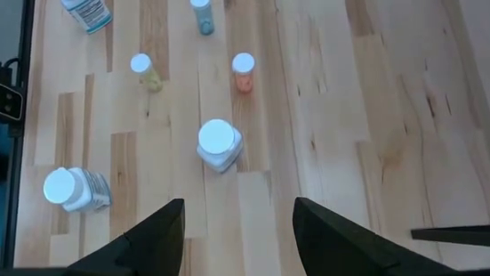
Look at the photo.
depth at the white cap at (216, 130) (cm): 31.1
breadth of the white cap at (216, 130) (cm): 3.8
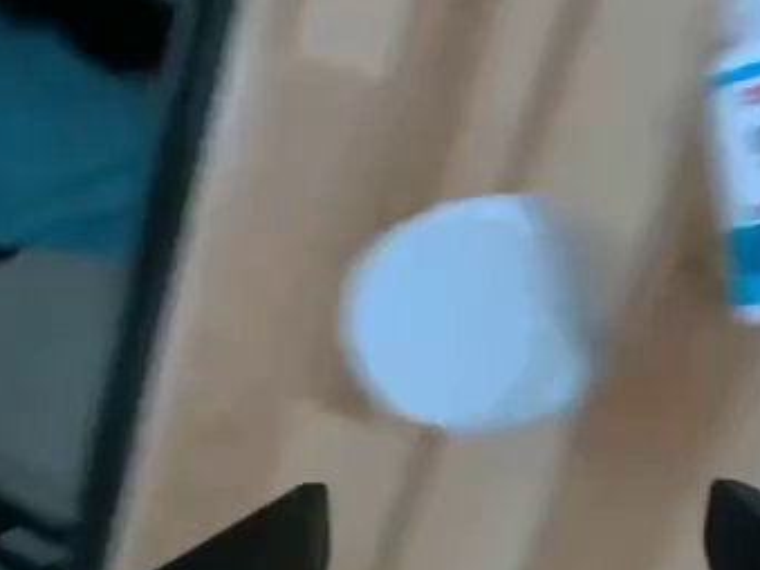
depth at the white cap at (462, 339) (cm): 13.1
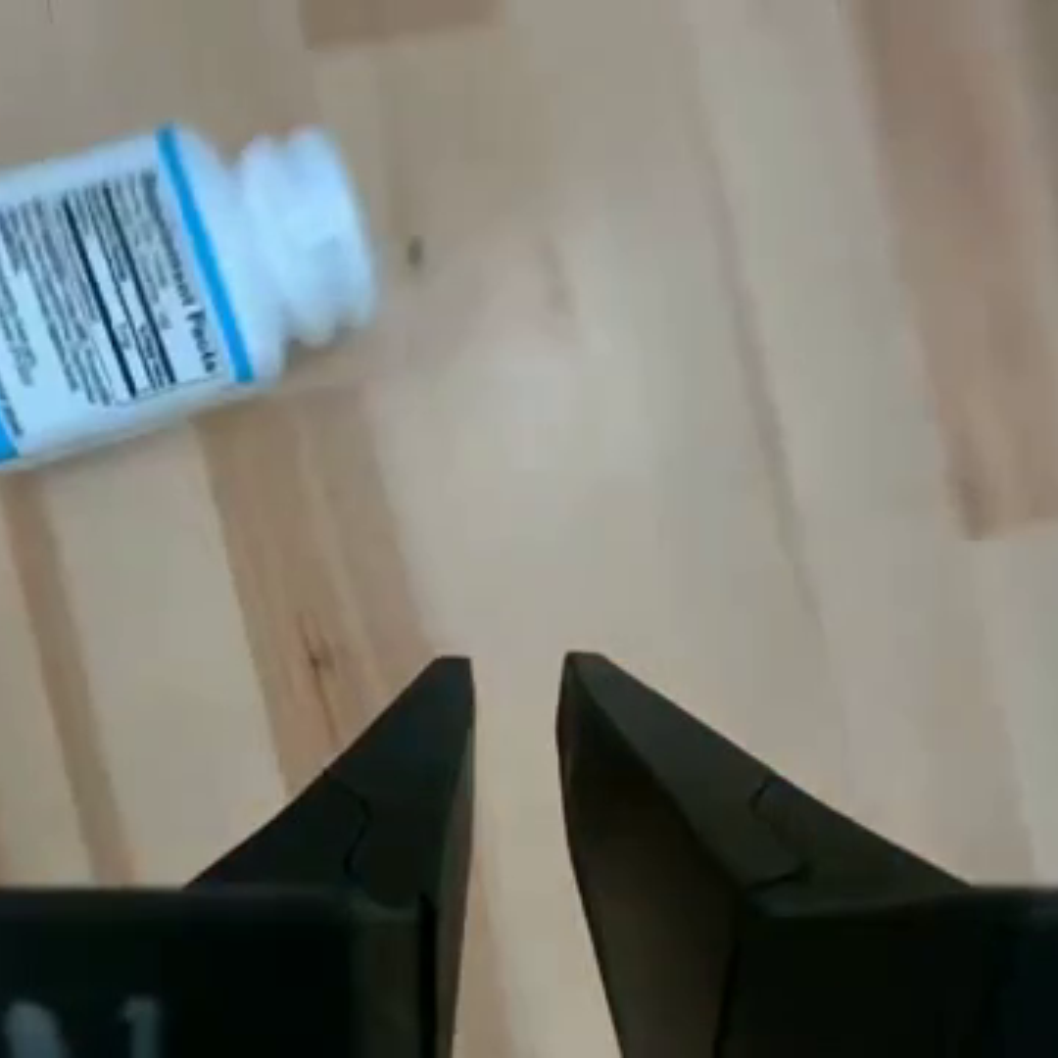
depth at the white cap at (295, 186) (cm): 16.7
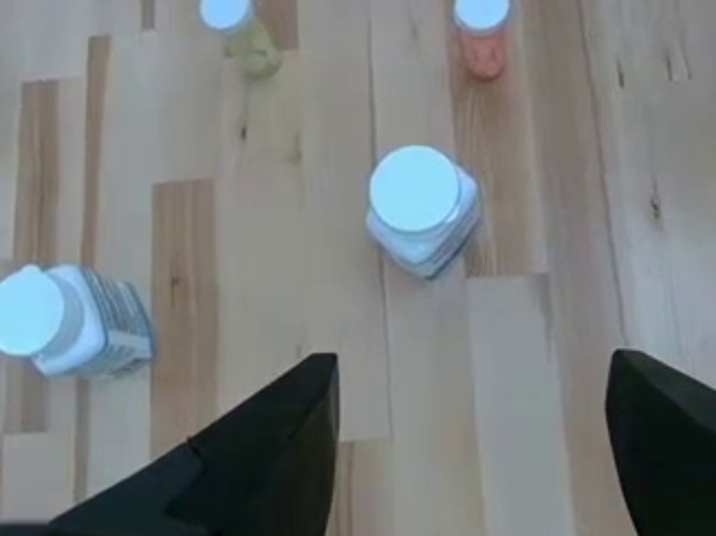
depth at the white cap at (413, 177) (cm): 31.0
